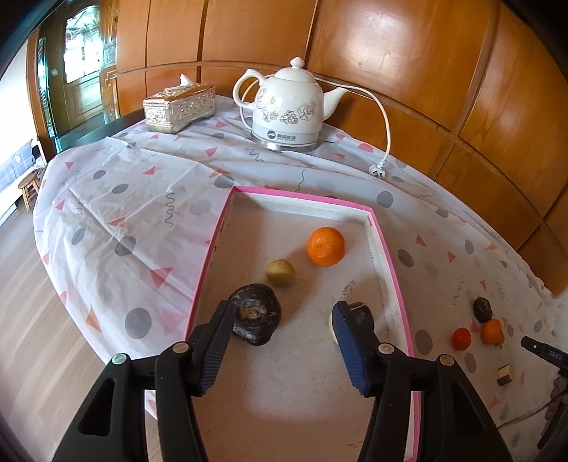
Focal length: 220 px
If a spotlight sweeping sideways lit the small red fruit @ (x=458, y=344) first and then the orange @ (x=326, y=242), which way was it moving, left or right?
left
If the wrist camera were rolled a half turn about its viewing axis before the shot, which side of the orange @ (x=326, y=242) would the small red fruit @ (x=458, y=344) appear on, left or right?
left
